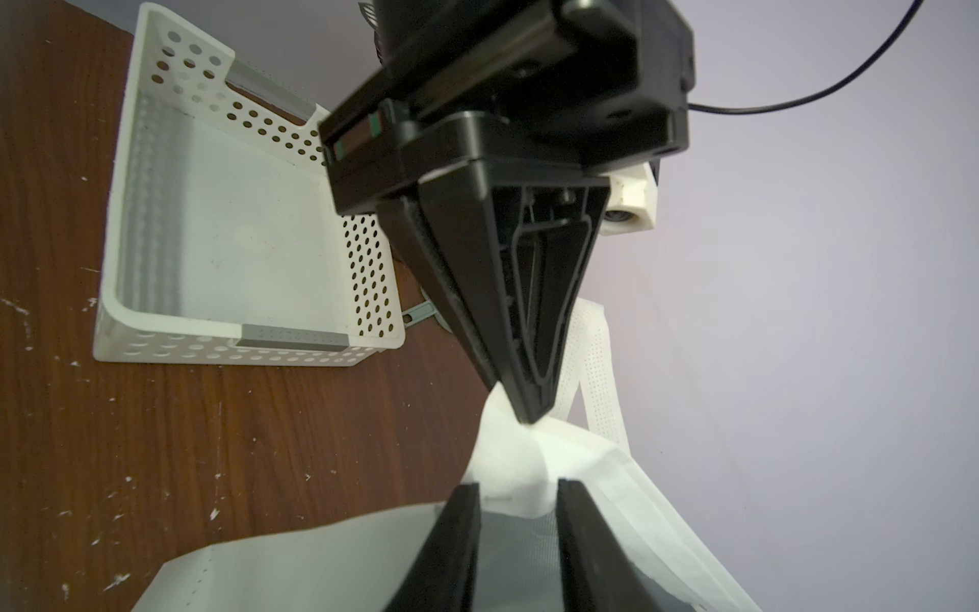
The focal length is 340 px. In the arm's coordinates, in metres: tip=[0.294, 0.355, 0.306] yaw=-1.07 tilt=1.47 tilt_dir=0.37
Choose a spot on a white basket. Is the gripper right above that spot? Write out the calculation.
White basket: at (242, 277)
Going straight down, the gripper lands: below the image
Gap right in the image ≈ -0.108 m
Gap up in the image ≈ 0.262 m
Image right, in the arm's axes = (cos(yaw), sin(yaw)) = (cos(-1.07), sin(-1.07)) = (0.480, -0.877)
Image up, in the arm's axes = (-sin(yaw), cos(yaw)) = (0.877, 0.480)
Move = gap right × image right + gap up × image up = -0.108 × (0.480, -0.877) + 0.262 × (0.877, 0.480) = (0.178, 0.220) m
Goal = tip + move = (0.294, 0.355) + (0.178, 0.220) = (0.472, 0.575) m
Length of the move = √(0.178² + 0.220²) = 0.283 m
Lined up (within 0.02 m)? 0.283 ≥ 0.02, so no
